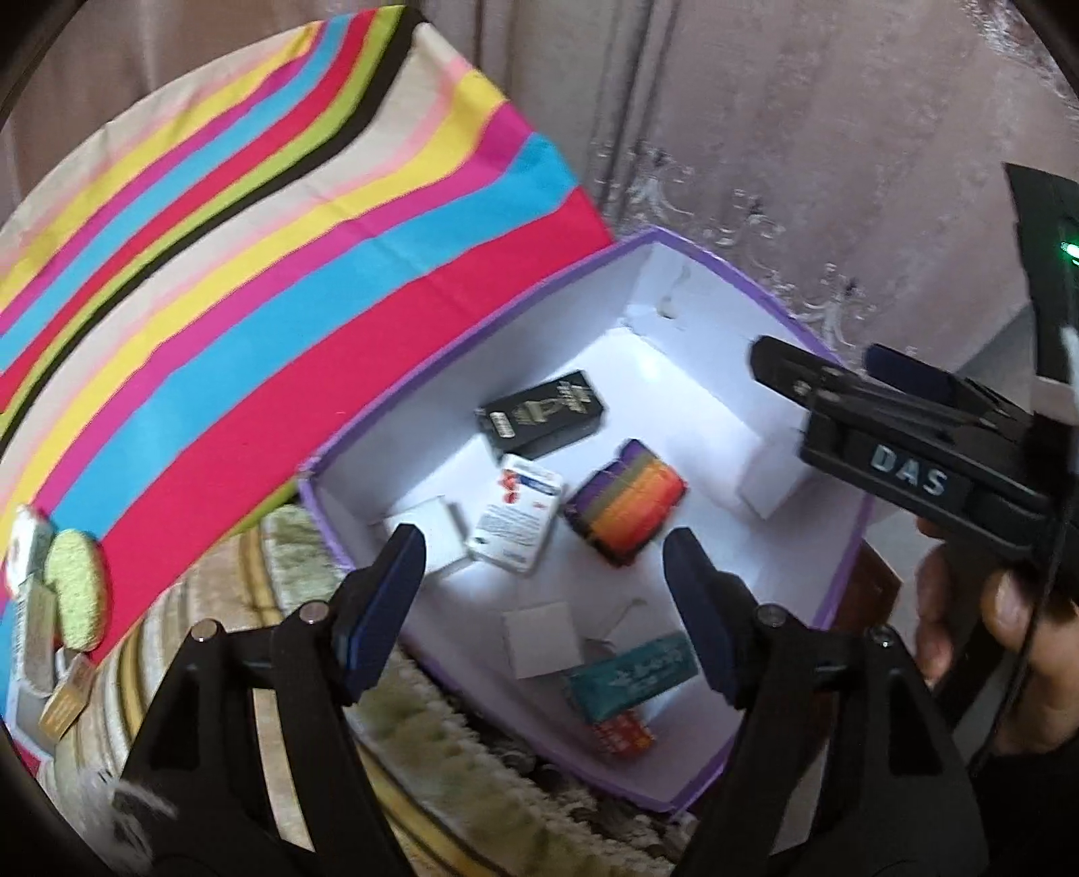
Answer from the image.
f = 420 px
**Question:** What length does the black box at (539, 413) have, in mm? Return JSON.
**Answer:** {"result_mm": 85}

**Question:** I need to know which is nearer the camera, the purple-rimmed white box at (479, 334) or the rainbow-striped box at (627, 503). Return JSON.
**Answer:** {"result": "purple-rimmed white box"}

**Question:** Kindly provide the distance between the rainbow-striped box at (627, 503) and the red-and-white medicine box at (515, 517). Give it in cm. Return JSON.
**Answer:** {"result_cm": 7.5}

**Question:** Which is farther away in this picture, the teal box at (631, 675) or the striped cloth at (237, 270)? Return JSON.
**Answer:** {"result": "striped cloth"}

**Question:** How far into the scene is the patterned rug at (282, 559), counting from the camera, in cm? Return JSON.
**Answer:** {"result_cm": 14.7}

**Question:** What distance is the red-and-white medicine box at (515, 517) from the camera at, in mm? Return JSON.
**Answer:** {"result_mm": 248}

